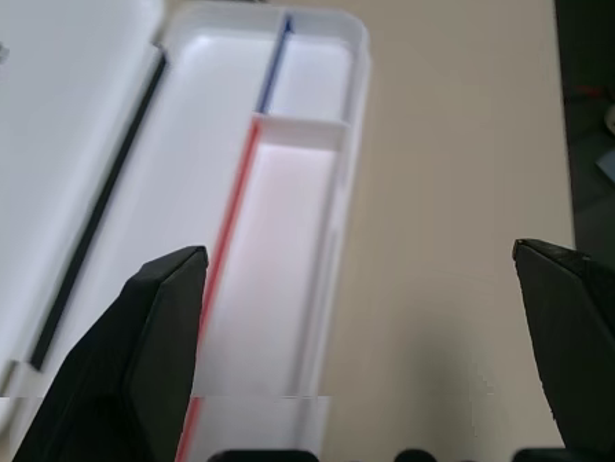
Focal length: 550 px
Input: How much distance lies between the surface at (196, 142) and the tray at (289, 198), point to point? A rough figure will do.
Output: 5 cm
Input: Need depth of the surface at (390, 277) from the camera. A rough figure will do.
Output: 19 cm
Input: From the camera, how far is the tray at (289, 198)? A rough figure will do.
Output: 21 cm
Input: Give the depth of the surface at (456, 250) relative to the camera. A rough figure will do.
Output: 19 cm
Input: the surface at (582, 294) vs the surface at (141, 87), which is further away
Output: the surface at (141, 87)
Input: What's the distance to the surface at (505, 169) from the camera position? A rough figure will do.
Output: 21 cm
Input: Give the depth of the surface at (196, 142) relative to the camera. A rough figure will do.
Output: 22 cm
